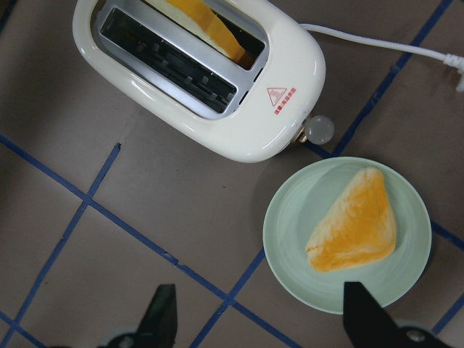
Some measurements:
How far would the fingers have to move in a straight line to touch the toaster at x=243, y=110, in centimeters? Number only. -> 16.1
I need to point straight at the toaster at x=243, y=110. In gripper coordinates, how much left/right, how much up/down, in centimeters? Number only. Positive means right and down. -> (-0.4, -10.0)
